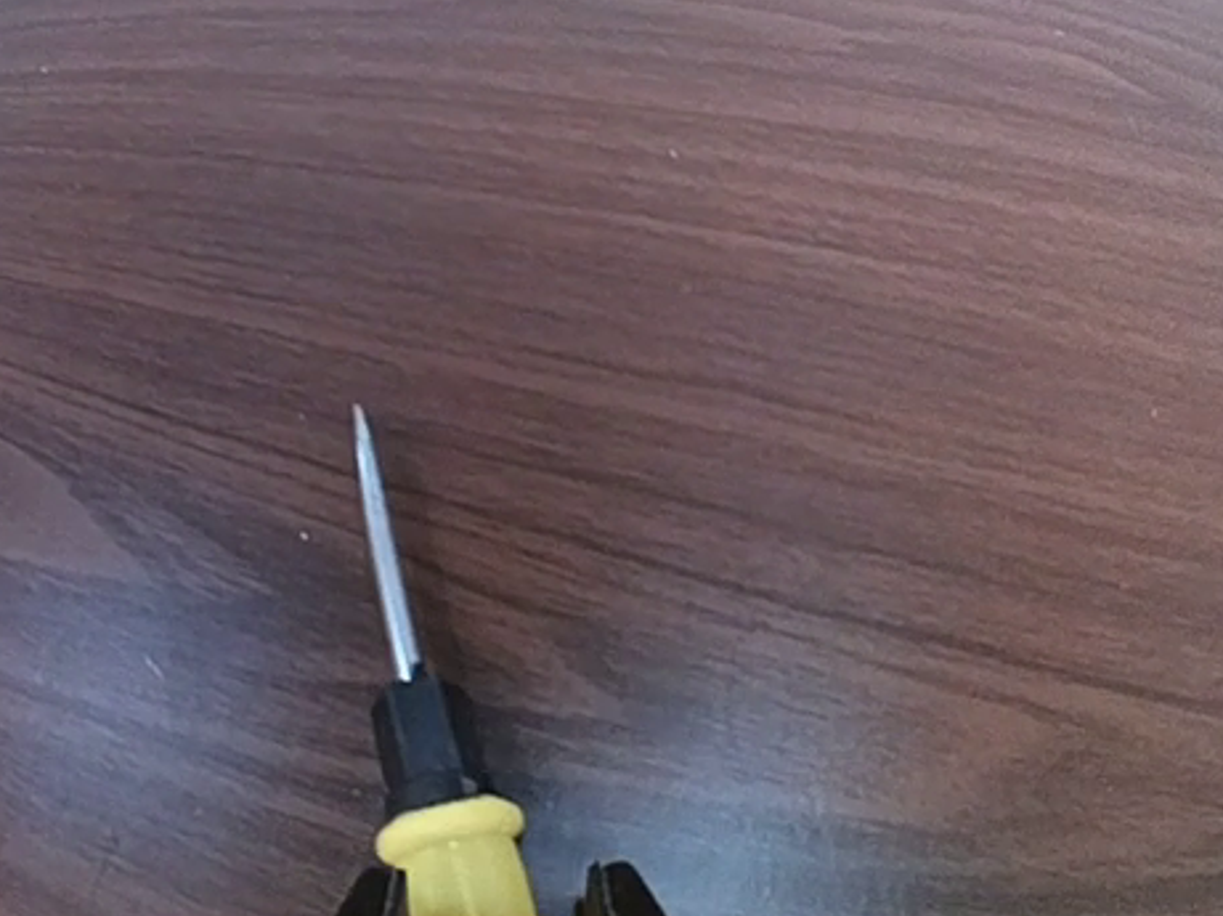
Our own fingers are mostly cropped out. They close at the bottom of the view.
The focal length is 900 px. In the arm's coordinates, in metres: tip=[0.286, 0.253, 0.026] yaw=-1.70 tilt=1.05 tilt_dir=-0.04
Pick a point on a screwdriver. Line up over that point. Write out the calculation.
Screwdriver: pixel (465, 882)
Spot straight below the gripper: (497, 907)
Gap right in the picture ≈ -0.003 m
Gap up in the picture ≈ 0.004 m
Picture right, in the arm's axes = (cos(yaw), sin(yaw)) = (cos(-1.70), sin(-1.70)) = (-0.129, -0.992)
Picture up, in the arm's axes = (-sin(yaw), cos(yaw)) = (0.992, -0.129)
Move = gap right × picture right + gap up × picture up = -0.003 × (-0.129, -0.992) + 0.004 × (0.992, -0.129) = (0.004, 0.002) m
Target = tip + move = (0.286, 0.253) + (0.004, 0.002) = (0.290, 0.255) m
Length of the move = √(0.004² + 0.002²) = 0.004 m
Already lined up (within 0.02 m)? 0.004 < 0.02, so yes
